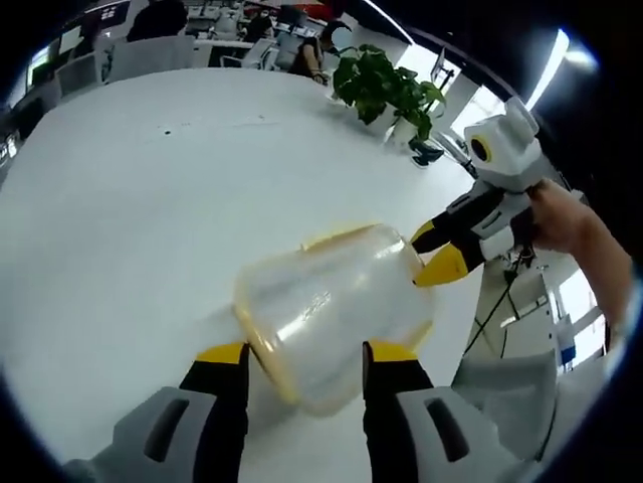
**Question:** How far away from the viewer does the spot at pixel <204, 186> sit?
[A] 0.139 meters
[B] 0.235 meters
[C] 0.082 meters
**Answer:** B

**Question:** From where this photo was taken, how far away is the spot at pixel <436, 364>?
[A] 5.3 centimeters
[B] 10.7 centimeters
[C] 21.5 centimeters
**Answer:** C

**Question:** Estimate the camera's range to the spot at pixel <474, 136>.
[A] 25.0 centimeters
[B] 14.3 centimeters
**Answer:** B

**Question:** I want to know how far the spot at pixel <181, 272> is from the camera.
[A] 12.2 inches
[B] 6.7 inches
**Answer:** B

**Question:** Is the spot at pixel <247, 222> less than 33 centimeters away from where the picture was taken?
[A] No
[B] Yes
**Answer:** B

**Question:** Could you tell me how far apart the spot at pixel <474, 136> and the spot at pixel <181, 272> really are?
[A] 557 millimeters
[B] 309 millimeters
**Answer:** B

